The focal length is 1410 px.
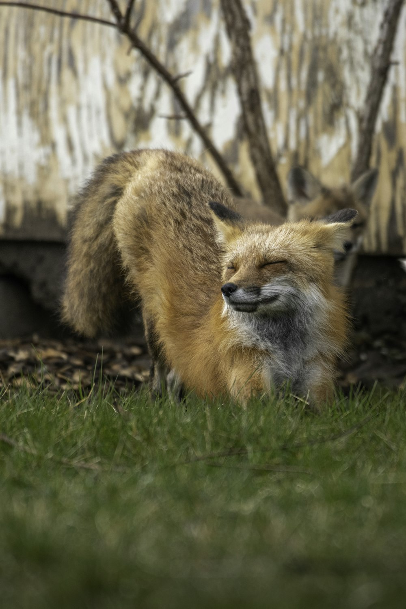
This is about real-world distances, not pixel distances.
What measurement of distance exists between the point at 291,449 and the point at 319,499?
1208 mm

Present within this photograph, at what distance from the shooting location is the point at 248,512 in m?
4.49

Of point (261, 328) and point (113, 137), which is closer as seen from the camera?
point (261, 328)

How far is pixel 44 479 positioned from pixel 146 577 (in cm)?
169

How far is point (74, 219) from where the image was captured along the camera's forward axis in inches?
436

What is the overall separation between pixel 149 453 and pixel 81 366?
6813mm

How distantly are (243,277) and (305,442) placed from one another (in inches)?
79.2

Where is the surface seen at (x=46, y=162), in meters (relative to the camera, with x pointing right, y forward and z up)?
(-1.72, 15.53, 1.56)

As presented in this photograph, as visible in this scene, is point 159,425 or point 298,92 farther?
point 298,92

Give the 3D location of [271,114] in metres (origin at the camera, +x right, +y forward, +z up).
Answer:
(0.72, 14.87, 2.00)

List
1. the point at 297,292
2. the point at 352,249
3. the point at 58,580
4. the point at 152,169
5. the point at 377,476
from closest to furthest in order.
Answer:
1. the point at 58,580
2. the point at 377,476
3. the point at 297,292
4. the point at 152,169
5. the point at 352,249

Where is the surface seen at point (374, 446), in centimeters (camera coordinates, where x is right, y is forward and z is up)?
(77, 631, -63)

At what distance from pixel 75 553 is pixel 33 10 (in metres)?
12.1

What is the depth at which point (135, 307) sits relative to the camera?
10914 millimetres

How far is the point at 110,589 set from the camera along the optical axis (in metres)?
3.50

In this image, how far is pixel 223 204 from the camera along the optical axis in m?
9.59

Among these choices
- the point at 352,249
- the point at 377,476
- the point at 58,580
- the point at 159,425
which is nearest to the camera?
the point at 58,580

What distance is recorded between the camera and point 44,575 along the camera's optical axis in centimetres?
366

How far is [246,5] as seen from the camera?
14.6 metres

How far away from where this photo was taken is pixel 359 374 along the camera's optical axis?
45.0 ft

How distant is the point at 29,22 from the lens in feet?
50.1

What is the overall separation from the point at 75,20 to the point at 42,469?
10.3m
